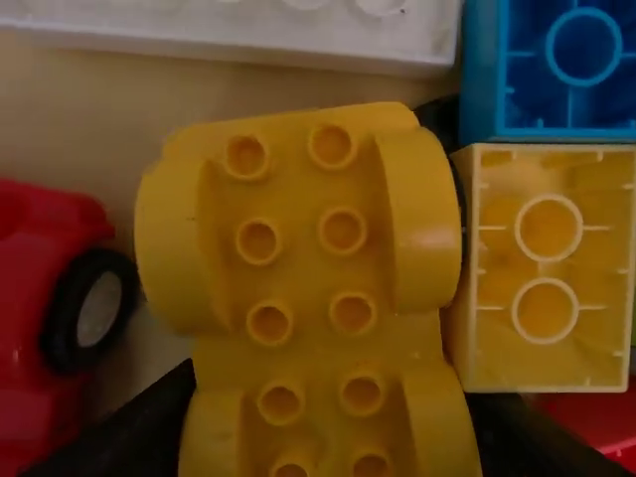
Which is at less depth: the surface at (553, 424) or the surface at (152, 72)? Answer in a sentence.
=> The surface at (553, 424) is in front.
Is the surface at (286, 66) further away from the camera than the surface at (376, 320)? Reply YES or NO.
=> YES
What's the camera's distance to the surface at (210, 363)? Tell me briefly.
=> 7.2 cm.
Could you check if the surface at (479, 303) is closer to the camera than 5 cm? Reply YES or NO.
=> NO
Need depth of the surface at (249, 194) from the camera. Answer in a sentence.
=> The camera is 6.7 cm from the surface at (249, 194).
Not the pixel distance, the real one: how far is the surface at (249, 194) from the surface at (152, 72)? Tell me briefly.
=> About 5.1 cm.
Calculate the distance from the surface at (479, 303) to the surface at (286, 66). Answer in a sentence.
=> They're about 7.0 cm apart.
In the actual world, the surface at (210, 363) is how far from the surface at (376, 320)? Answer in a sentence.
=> It comes to 3.2 cm.
